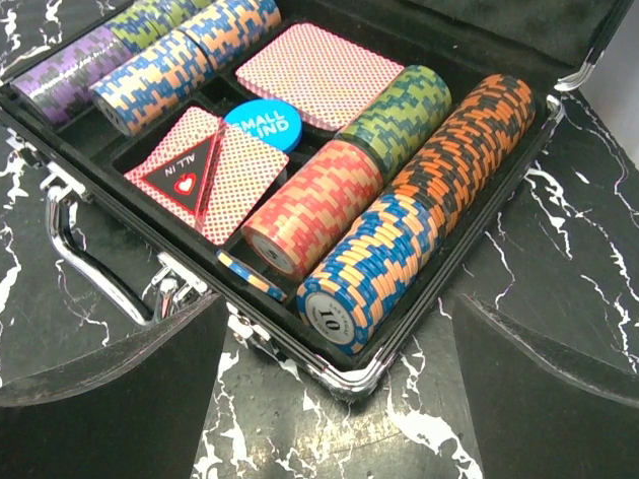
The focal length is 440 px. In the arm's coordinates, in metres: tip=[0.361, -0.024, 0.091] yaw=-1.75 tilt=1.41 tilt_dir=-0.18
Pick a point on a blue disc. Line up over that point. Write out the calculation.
Blue disc: at (266, 119)
Going straight down, the gripper lands at: (342, 344)
Error right in the picture ≈ -0.047 m
Error up in the picture ≈ 0.145 m
Picture right, in the arm's axes = (cos(yaw), sin(yaw)) = (cos(-1.75), sin(-1.75)) = (-0.178, -0.984)
Picture up, in the arm's axes = (-sin(yaw), cos(yaw)) = (0.984, -0.178)
Move = error right × picture right + error up × picture up = -0.047 × (-0.178, -0.984) + 0.145 × (0.984, -0.178) = (0.151, 0.020) m
Goal = tip + move = (0.361, -0.024) + (0.151, 0.020) = (0.512, -0.004) m
Distance to move = √(0.151² + 0.020²) = 0.152 m
Already lined up (within 0.02 m)? 0.152 ≥ 0.02, so no
